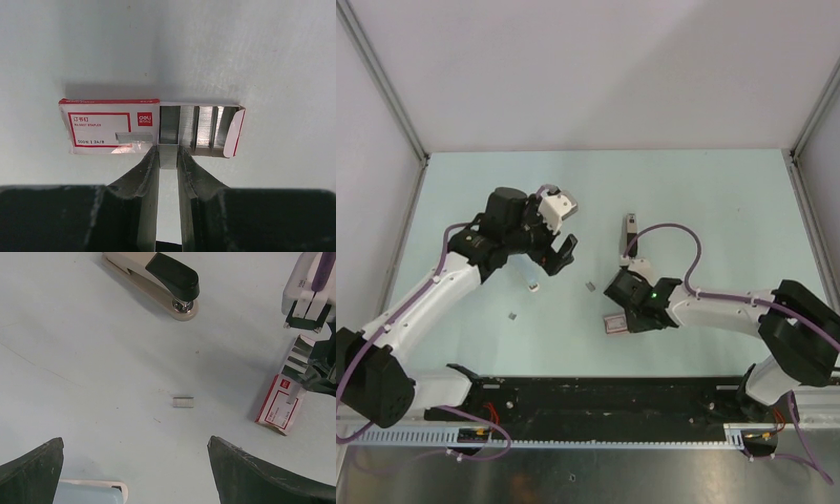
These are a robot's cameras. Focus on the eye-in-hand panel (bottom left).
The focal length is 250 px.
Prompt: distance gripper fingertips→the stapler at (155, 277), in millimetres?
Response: 228

